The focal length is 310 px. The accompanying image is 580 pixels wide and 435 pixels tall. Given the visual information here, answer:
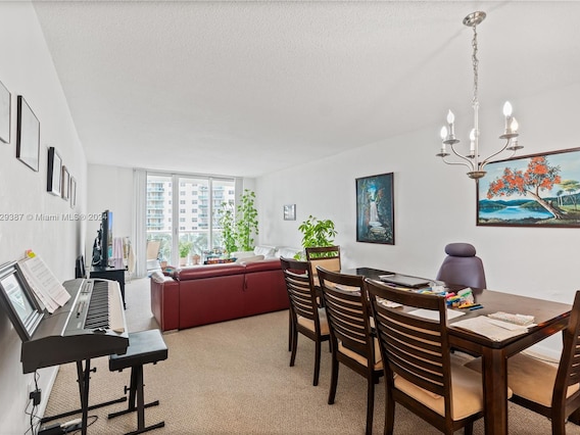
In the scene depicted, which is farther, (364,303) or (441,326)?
(364,303)

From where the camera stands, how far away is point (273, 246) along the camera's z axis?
7399 mm

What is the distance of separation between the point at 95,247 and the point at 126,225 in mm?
2552

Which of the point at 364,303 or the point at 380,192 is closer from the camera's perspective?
the point at 364,303

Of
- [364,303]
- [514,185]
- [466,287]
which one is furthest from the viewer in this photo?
[514,185]

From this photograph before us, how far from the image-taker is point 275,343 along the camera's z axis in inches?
130

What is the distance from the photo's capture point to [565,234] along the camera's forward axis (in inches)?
109

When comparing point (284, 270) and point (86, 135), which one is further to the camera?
point (86, 135)

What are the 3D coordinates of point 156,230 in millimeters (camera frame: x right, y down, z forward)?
(-3210, 308, 7681)

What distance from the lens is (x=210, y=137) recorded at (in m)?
4.59

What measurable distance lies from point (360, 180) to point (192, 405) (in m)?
3.89

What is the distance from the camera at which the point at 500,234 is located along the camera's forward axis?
3.26m

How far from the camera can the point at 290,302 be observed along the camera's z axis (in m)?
2.86

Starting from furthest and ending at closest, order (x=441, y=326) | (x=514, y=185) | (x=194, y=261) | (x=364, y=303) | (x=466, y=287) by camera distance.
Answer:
(x=194, y=261), (x=514, y=185), (x=466, y=287), (x=364, y=303), (x=441, y=326)

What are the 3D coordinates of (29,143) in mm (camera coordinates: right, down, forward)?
(-1399, -398, 1737)

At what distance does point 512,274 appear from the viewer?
3.16 m

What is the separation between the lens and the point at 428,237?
402cm

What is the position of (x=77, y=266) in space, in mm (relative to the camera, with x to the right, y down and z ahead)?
(-2832, 647, 4282)

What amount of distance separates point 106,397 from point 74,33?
2577mm

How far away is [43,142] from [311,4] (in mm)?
1991

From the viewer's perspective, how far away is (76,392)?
8.08 ft

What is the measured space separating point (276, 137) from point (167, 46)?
2.45 meters

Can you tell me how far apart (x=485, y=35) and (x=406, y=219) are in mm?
2610
